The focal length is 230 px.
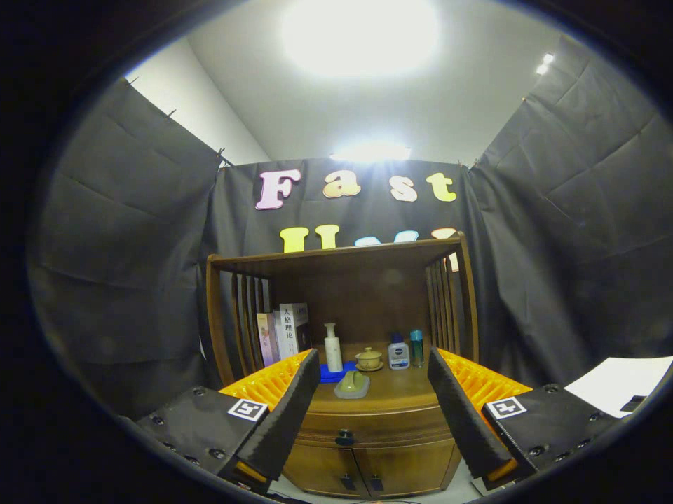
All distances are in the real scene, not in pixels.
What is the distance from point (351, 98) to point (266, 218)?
217.0 centimetres

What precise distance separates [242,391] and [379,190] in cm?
154.1

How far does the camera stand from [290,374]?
0.361 feet

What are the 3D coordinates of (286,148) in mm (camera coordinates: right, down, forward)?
(-844, -1826, 3191)

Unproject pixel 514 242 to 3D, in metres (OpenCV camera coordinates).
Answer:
(0.984, -0.074, 1.002)

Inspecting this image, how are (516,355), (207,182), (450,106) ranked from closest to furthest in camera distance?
(516,355) → (207,182) → (450,106)

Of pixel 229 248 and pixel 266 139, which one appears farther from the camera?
pixel 266 139

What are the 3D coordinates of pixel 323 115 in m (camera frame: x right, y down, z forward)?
(-0.266, -2.060, 2.537)

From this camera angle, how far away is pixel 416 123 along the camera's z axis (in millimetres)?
2525

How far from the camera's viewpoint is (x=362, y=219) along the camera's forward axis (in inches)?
53.89

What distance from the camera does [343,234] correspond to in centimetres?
131.8

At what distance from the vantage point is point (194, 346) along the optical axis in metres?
0.83

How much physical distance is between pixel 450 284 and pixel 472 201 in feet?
4.42

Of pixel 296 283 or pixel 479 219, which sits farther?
pixel 479 219

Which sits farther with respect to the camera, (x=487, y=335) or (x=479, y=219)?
(x=479, y=219)

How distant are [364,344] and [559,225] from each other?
3.413ft

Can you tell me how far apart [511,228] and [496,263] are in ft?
0.89

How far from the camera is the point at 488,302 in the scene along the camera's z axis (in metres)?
1.10

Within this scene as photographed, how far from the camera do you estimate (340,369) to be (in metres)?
0.59

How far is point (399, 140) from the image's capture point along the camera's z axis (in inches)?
115.21

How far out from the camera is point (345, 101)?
2.27 meters

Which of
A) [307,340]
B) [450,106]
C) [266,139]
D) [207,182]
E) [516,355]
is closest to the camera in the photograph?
[307,340]

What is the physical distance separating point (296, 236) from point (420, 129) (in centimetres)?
268.3
